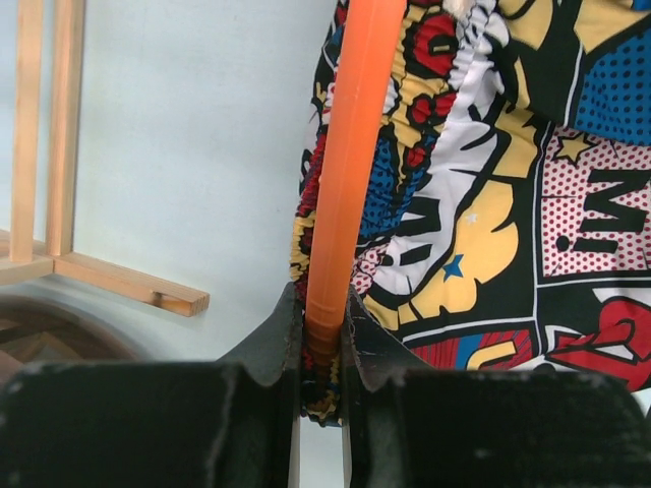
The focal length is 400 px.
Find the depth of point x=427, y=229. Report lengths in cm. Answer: Approximately 20.4 centimeters.
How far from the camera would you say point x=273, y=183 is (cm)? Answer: Estimated at 27.7 centimeters.
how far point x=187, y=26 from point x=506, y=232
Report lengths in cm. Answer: I get 25.2 centimeters.
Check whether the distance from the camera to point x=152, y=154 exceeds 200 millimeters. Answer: Yes
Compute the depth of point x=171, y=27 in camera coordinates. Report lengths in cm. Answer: Depth: 28.1 centimeters.
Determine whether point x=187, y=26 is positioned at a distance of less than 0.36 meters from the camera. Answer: Yes
